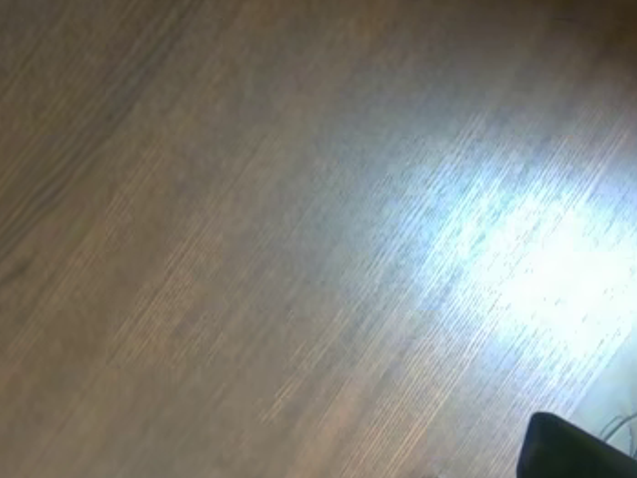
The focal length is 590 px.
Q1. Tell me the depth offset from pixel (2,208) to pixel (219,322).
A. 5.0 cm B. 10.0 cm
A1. A

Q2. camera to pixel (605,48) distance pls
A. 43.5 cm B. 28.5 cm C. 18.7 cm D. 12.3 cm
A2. A

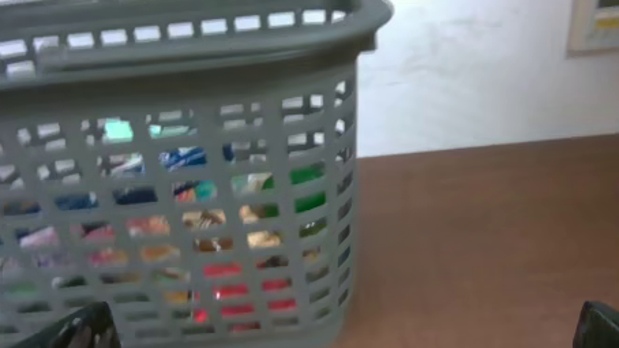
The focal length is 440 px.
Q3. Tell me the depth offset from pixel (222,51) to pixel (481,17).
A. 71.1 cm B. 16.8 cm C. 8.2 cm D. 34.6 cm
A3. D

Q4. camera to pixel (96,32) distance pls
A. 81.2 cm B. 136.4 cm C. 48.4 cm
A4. C

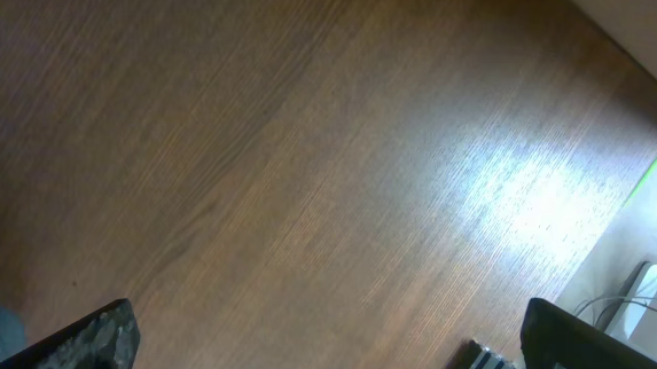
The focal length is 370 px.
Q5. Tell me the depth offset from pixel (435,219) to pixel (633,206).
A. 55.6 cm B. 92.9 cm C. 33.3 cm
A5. B

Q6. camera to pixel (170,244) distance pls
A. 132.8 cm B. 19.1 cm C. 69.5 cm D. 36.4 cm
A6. D

